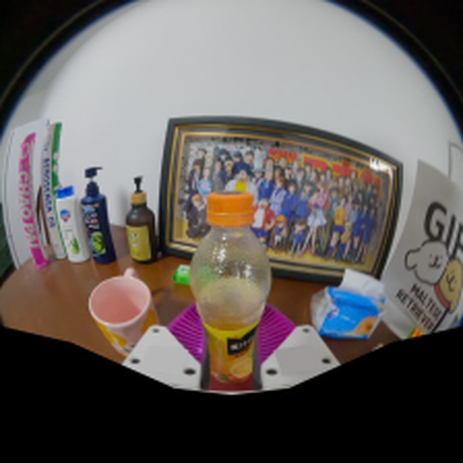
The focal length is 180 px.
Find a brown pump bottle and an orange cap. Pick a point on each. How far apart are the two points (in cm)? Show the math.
Brown pump bottle: at (141, 224), depth ≈ 37.2 cm
Orange cap: at (230, 209), depth ≈ 8.6 cm
Offset in the image plane ≈ 20.4 cm
Depth offset = 37.2 - 8.6 = 28.6 cm
Distance = √(offset in the image plane² + depth offset²) = √(20.4² + 28.6²) = 35.1 cm
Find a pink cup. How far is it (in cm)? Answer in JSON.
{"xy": [120, 313], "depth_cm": 22.7}
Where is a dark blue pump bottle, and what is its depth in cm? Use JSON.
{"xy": [98, 220], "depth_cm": 33.4}
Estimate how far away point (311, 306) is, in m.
0.301
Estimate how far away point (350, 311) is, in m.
0.235
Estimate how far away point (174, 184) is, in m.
0.418
